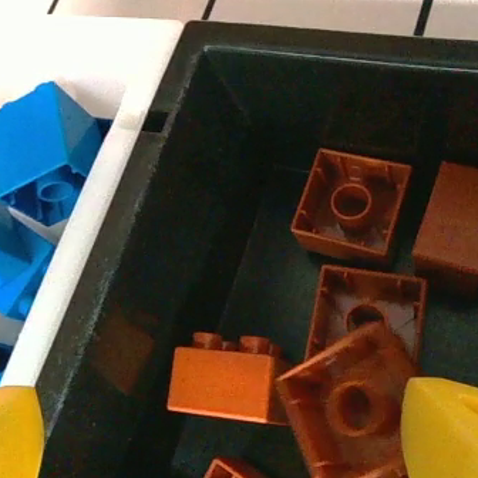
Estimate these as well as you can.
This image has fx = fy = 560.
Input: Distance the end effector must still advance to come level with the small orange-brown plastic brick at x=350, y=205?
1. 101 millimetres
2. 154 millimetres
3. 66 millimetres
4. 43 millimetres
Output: 1
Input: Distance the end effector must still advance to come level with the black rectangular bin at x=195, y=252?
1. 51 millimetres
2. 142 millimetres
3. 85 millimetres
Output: 3
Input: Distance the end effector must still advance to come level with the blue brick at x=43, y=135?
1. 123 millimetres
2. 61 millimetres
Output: 1
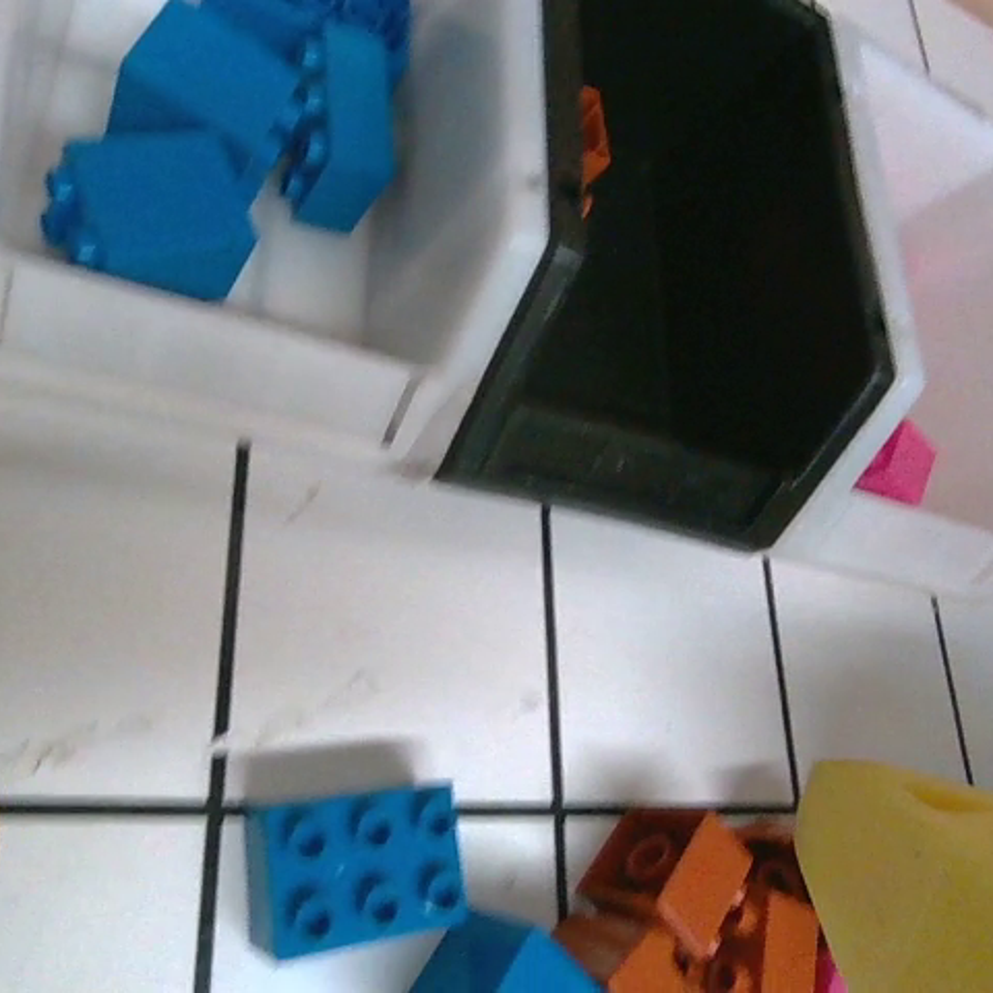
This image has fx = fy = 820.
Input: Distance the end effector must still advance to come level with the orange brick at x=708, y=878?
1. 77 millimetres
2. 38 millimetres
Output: 1
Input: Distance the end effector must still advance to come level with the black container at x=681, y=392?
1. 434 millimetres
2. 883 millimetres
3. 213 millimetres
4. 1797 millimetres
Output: 3
